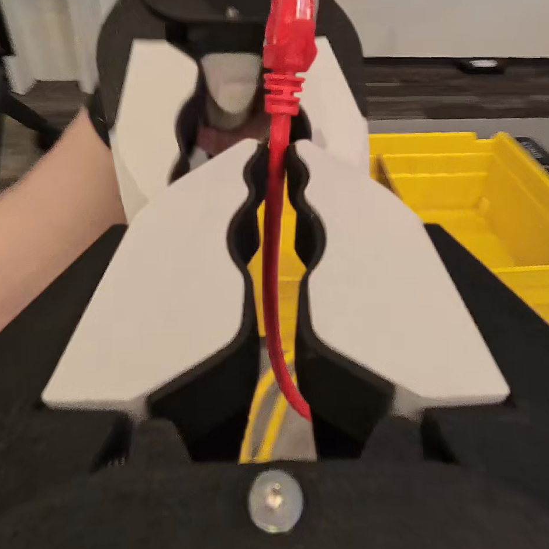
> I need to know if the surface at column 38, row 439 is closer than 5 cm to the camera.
no
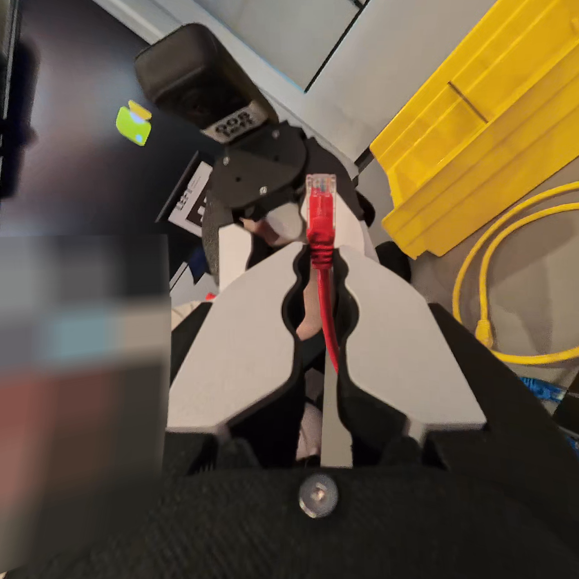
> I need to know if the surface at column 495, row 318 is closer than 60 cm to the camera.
yes
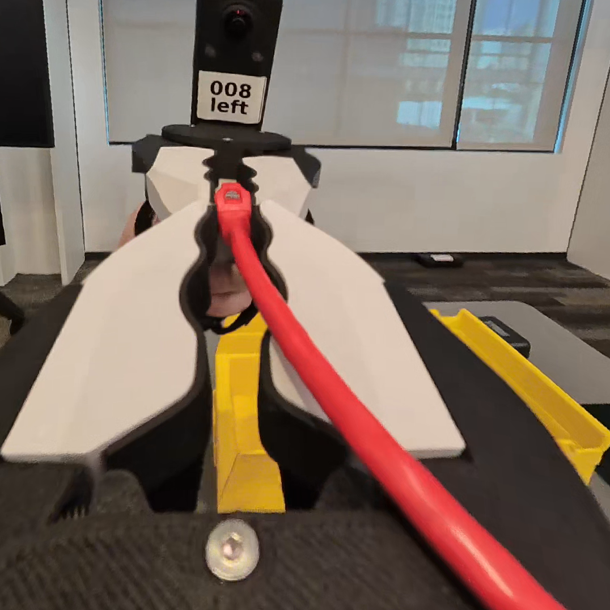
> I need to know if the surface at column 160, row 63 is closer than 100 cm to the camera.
no
